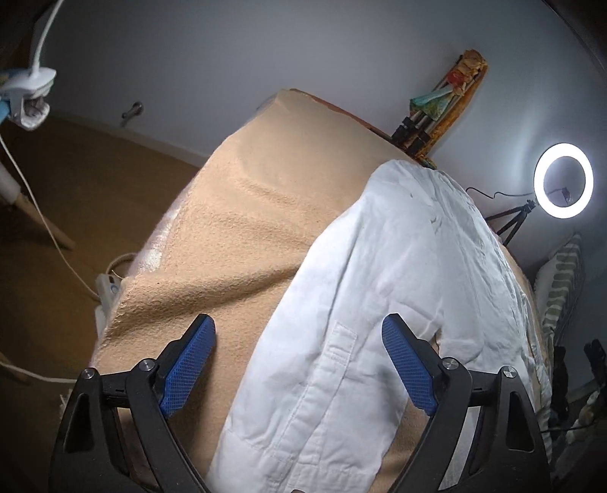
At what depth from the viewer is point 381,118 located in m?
0.466

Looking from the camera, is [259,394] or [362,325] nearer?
[259,394]

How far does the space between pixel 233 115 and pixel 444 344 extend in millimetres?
632

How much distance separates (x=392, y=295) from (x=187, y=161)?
71.4cm

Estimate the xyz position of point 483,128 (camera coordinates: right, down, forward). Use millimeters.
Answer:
(469, -314, 395)

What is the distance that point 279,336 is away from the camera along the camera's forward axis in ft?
0.421

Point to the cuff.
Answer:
(250,464)

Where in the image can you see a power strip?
[108,284]

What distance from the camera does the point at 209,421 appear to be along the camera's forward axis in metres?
0.087

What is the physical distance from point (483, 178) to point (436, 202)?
1.206 feet

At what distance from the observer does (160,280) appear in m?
0.109

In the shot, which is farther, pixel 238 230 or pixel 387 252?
pixel 387 252

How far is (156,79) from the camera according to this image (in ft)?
1.368

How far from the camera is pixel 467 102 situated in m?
0.341

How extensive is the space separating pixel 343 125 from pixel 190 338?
0.386 metres

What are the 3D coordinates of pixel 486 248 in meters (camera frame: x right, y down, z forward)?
(0.397, -0.006, 0.378)

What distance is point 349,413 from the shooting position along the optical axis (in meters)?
0.117

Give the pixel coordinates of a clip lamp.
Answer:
[34,83]

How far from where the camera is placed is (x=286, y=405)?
0.107 metres

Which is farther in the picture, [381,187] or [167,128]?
[167,128]
